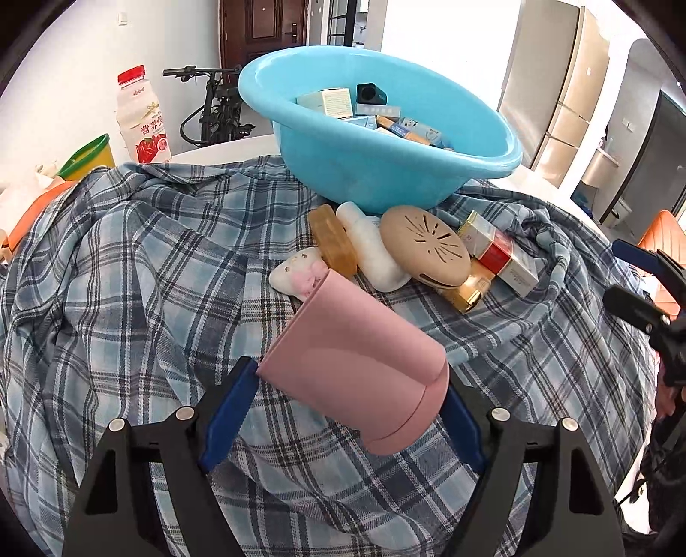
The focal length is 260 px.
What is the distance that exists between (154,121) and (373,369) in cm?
39.0

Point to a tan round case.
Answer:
(425, 249)

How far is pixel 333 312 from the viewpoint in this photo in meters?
0.086

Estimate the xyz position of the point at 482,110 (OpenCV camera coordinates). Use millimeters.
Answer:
(185, -236, 251)

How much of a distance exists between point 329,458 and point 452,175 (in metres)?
0.199

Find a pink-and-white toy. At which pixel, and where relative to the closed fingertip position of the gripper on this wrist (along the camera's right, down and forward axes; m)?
(296, 270), offset (-0.033, -0.048, 0.060)

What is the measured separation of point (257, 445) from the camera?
137mm

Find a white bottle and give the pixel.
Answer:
(373, 253)

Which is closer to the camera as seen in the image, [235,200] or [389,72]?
[235,200]

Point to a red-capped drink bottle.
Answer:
(142, 116)

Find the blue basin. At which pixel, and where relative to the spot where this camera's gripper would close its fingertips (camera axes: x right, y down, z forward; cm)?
[386,142], offset (2.6, -12.2, 0.7)

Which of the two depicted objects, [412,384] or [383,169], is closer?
[412,384]

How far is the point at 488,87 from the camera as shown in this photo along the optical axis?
1.204m

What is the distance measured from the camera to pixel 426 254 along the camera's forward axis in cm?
17.0

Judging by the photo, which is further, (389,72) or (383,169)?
(389,72)

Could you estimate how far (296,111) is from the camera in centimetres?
13.9

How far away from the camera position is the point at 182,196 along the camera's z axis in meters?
0.216

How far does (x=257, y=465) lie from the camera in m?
0.112

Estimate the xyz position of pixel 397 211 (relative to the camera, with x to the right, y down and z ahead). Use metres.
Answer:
(0.042, -0.059, 0.191)

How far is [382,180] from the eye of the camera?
0.655 feet

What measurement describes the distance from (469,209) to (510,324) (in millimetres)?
154

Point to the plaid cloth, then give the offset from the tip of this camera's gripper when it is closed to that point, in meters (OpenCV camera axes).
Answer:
(129,279), offset (-0.163, -0.043, 0.022)

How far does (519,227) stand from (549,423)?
20.9 cm
